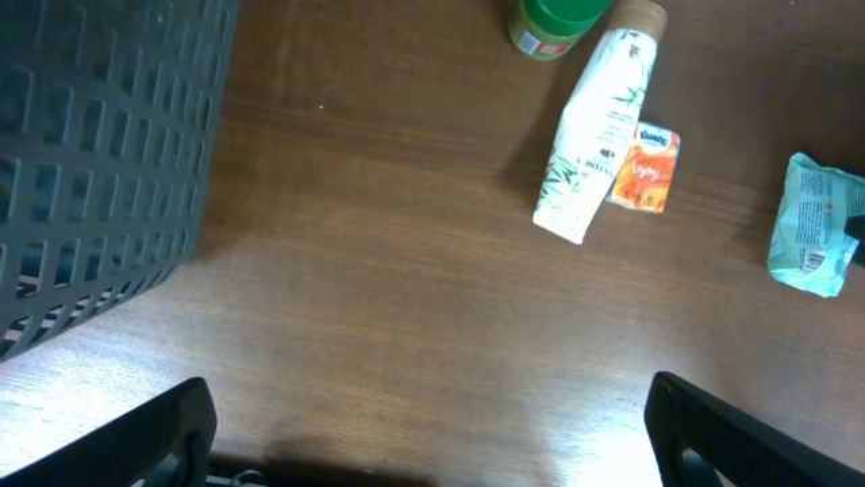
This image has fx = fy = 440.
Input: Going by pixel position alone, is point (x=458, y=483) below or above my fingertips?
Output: Below
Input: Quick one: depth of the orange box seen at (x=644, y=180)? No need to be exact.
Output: Roughly 16 inches
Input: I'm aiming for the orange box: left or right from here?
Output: Right
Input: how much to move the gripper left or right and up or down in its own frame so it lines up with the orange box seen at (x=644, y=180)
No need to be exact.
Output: Right by 8 inches, then down by 2 inches
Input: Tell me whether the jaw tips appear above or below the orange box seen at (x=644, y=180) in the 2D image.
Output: Below
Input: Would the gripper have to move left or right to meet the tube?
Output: Right
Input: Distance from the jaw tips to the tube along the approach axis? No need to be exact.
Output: Roughly 13 inches
